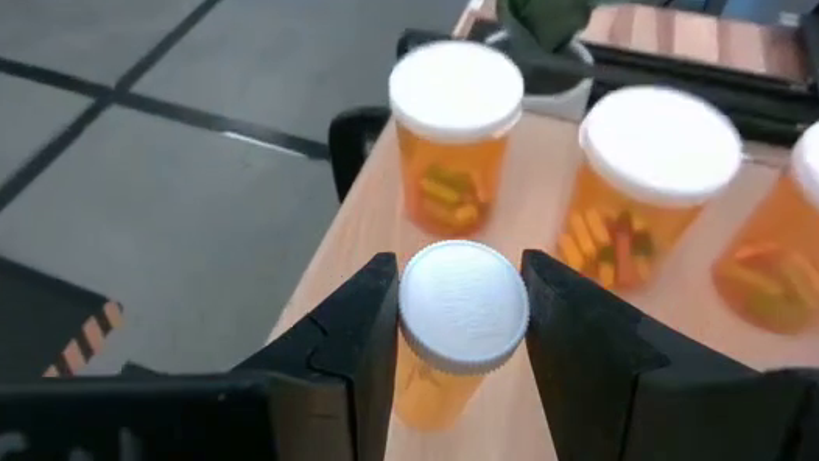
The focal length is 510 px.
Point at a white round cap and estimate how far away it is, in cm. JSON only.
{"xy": [659, 139], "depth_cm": 14.8}
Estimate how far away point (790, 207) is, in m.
0.150
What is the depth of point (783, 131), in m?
0.429
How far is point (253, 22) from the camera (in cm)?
207.4
